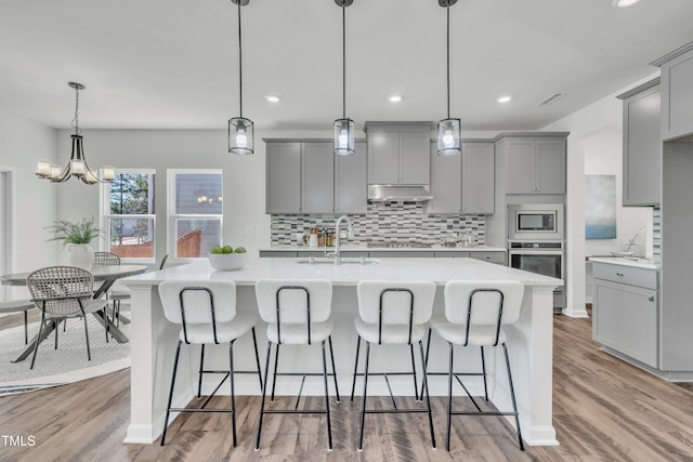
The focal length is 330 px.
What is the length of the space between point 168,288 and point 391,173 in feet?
11.3

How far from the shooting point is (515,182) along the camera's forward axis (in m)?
4.47

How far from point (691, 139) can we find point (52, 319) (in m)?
5.50

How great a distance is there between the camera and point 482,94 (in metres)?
3.70

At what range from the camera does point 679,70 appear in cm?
239

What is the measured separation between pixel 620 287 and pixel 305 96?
3.59 metres

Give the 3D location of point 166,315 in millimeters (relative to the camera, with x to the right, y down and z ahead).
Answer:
(-948, 444, 1759)

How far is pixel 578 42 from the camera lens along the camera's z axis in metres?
2.67

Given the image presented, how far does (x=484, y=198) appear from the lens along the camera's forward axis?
473 centimetres

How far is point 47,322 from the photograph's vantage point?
372cm

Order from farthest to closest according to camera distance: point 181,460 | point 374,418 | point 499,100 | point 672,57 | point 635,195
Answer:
point 499,100
point 635,195
point 672,57
point 374,418
point 181,460

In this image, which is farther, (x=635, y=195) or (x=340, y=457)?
(x=635, y=195)

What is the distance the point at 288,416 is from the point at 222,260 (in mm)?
1065

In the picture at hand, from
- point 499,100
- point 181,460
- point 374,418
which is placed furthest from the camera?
point 499,100

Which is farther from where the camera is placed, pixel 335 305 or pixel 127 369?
pixel 127 369

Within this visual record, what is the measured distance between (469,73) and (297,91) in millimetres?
1751

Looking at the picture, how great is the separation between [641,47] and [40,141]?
278 inches

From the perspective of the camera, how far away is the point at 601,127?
12.7ft

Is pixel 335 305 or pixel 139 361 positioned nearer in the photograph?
pixel 139 361

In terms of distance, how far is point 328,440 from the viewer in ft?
5.91

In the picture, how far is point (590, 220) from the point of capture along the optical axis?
5047 mm

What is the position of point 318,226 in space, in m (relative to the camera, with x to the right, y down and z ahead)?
(-0.41, -0.06, 4.97)

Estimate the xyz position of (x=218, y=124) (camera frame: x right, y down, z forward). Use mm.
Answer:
(-1822, -1507, 4750)
